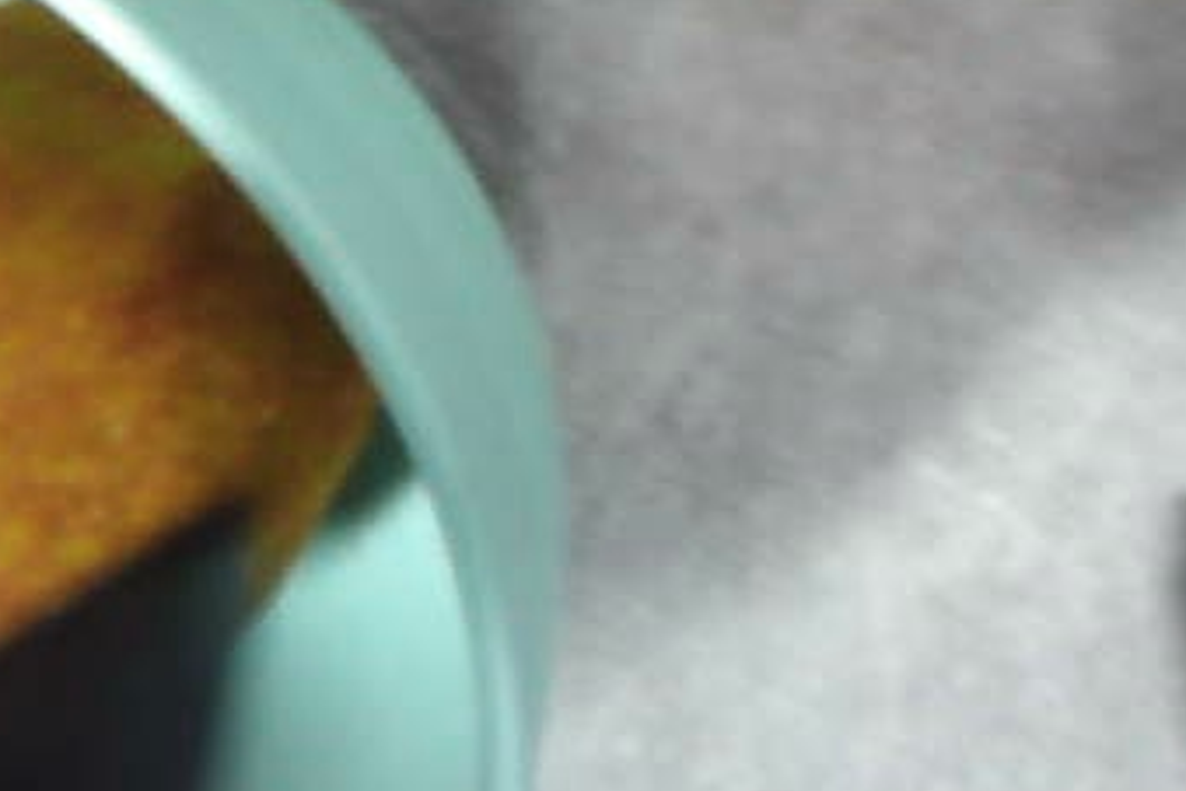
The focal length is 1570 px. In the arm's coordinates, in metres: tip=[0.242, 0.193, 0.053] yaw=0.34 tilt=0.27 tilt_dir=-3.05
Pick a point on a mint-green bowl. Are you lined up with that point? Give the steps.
Mint-green bowl: at (439, 351)
Going straight down, the gripper lands at: (796, 395)
Offset right in the picture ≈ -0.012 m
Offset up in the picture ≈ 0.026 m
Picture right, in the arm's axes = (cos(yaw), sin(yaw)) = (cos(0.34), sin(0.34)) = (0.943, 0.333)
Picture up, in the arm's axes = (-sin(yaw), cos(yaw)) = (-0.333, 0.943)
Move = offset right · picture right + offset up · picture up = -0.012 · (0.943, 0.333) + 0.026 · (-0.333, 0.943) = (-0.020, 0.021) m
Target = tip + move = (0.242, 0.193) + (-0.020, 0.021) = (0.222, 0.214) m
Distance to move = √((-0.020)² + 0.021²) = 0.029 m
Lined up (within 0.02 m)? 0.029 ≥ 0.02, so no
